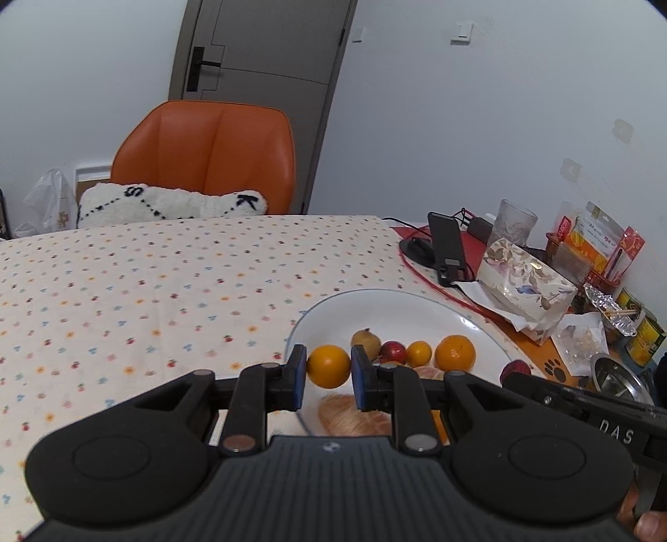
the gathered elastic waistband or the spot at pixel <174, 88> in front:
Not in the image.
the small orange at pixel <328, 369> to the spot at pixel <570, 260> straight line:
59.0 cm.
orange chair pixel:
<209, 154>
